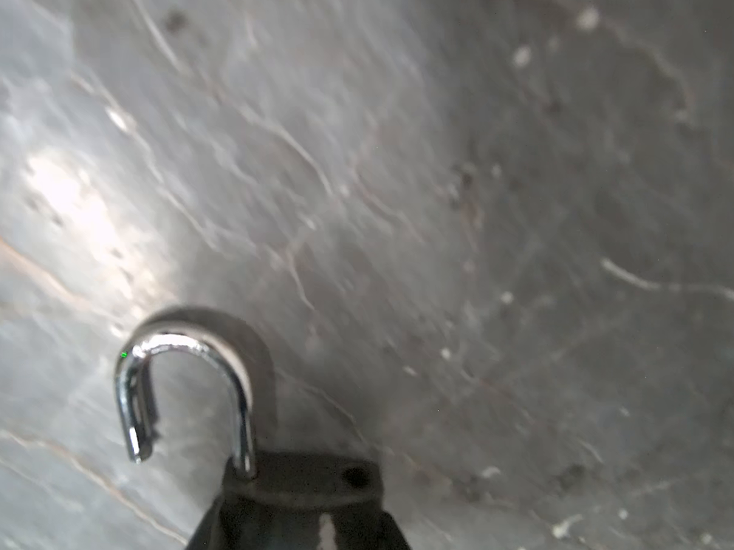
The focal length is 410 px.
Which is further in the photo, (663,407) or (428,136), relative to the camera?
(663,407)

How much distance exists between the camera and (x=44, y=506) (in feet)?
0.258

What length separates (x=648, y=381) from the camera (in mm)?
95

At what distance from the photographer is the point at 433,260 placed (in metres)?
0.076

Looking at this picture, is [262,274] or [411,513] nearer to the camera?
[262,274]

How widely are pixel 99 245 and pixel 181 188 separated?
0.017m

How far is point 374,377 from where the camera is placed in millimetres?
82

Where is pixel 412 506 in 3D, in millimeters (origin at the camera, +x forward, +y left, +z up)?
(97, -10, -51)

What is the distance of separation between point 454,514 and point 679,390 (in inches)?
2.12

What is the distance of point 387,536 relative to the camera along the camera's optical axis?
80 mm

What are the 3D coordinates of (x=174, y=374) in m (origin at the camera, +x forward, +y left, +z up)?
(0.074, 0.038, -0.018)

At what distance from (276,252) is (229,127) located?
20mm

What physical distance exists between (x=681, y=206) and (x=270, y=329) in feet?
0.244

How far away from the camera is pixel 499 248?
7.7 centimetres

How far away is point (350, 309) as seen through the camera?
76 millimetres

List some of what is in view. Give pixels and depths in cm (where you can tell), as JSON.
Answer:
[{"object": "padlock", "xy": [289, 485]}, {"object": "table", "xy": [561, 184], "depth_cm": 7.6}]

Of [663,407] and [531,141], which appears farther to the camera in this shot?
[663,407]

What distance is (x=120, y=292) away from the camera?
0.066 m
